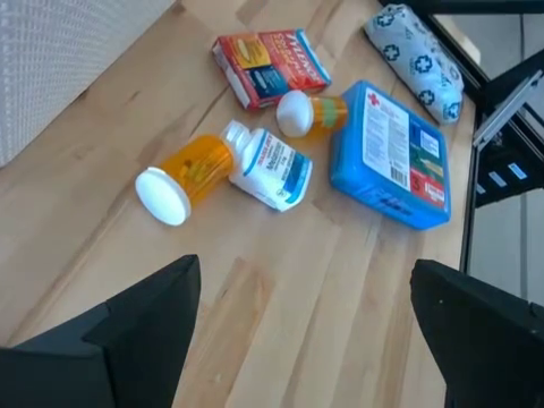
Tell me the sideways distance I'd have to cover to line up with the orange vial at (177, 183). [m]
0.080 metres to the left
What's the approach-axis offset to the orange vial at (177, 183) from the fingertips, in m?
0.159 metres
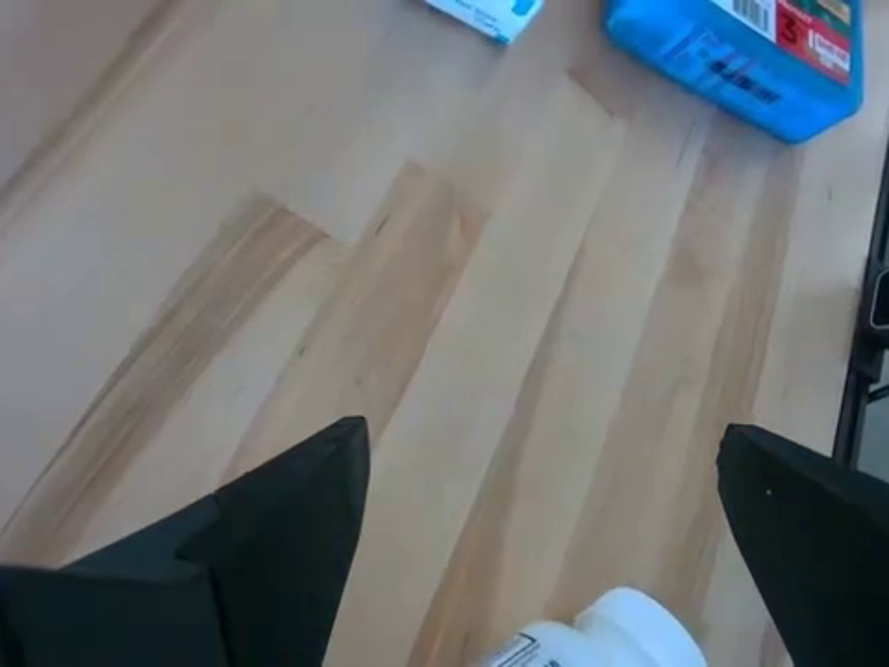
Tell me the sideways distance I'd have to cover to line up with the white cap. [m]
0.037 metres to the right
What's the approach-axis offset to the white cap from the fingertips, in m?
0.066 metres
